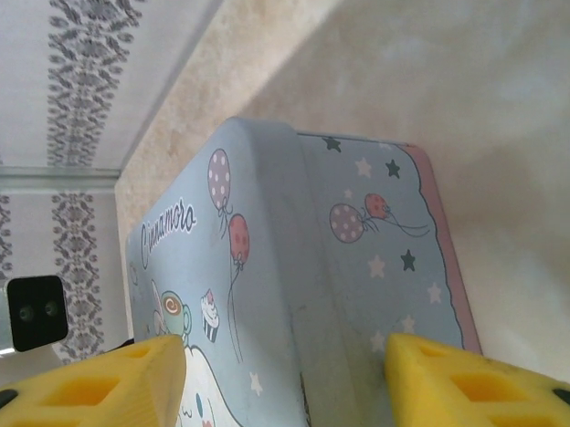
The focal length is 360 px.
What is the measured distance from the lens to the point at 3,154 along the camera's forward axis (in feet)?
1.854

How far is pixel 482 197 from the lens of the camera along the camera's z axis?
4.58 inches

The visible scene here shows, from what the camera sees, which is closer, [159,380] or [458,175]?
[159,380]

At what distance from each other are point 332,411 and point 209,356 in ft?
0.164

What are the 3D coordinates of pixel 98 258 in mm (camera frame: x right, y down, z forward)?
(-360, 87, 685)

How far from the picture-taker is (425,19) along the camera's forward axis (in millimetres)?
130

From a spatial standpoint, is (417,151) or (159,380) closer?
(159,380)

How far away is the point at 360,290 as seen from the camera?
9.5 cm

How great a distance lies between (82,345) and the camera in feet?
2.113

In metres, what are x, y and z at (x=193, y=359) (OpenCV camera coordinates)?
(-0.033, 0.053, 0.128)

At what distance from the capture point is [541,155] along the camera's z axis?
4.02 inches

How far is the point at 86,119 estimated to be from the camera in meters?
0.494

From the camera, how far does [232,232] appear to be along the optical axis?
0.319 feet

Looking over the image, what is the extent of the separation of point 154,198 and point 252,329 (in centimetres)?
38.7

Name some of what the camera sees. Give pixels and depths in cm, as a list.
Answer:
- tin (292,248): 8.5 cm

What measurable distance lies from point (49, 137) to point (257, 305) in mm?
581

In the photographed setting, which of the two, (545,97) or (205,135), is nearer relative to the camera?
(545,97)

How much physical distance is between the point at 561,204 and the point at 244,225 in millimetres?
87
